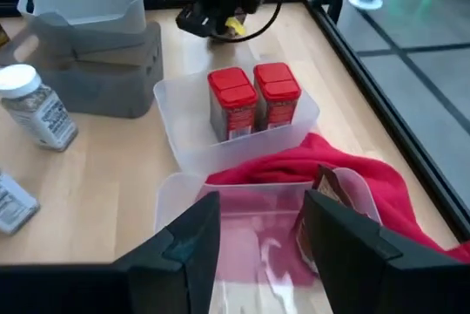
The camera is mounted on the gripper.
**Question:** What is the forward (approach-axis) distance from the jaw tips to the red cloth at (290, 166)? Use inches. Digits only.
**Answer:** 7.3

